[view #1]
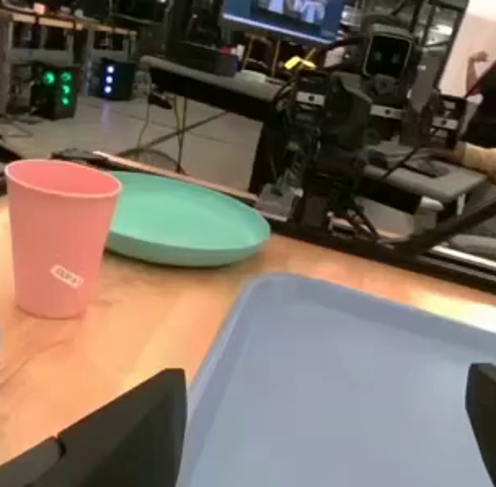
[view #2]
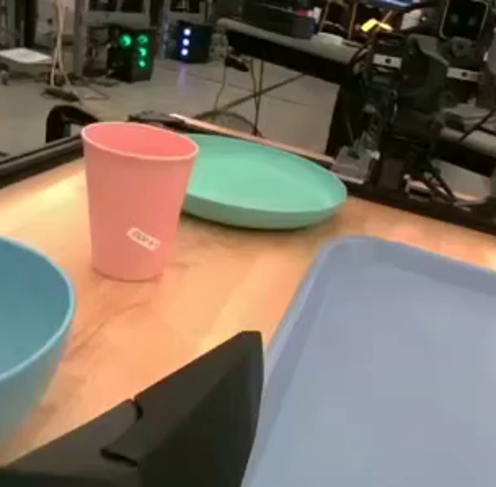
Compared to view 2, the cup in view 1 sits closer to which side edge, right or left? left
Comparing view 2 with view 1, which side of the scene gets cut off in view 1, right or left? left
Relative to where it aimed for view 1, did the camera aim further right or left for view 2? left
